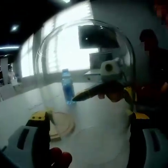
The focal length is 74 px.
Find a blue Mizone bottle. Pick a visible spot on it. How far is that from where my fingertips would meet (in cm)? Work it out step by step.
Where the fingertips would meet: pixel (88, 110), depth: about 12.4 cm
Blue Mizone bottle: pixel (67, 87), depth: about 40.1 cm
Ahead = object depth - fingertip depth = 40.1 - 12.4 = 27.7 cm
Right of the fingertips: about -12.0 cm
Down from the fingertips: about -1.6 cm
Distance = sqrt(ahead^2 + right^2 + down^2) = sqrt(27.7^2 + (-12.0)^2 + (-1.6)^2) = 30.2 cm
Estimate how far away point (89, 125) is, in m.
0.25
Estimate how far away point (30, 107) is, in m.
0.37
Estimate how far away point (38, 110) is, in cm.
34.8
